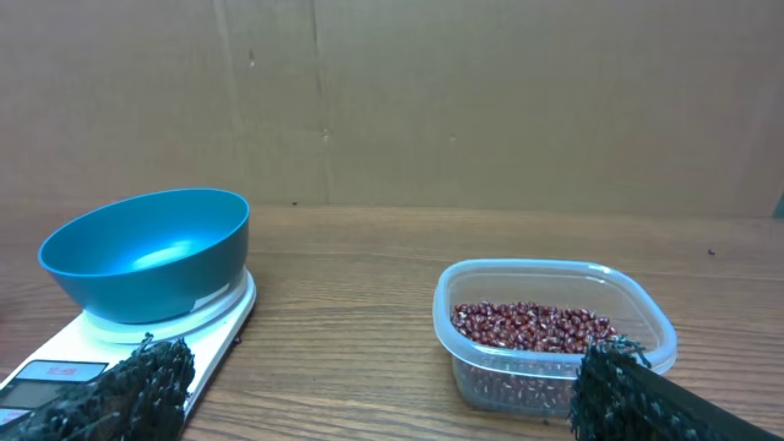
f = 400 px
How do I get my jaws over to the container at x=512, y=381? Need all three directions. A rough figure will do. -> Right by 8 centimeters / down by 13 centimeters / forward by 12 centimeters
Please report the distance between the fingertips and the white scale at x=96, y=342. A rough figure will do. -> 35 centimeters
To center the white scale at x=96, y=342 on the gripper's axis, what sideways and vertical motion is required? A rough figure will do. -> Left by 25 centimeters / down by 16 centimeters
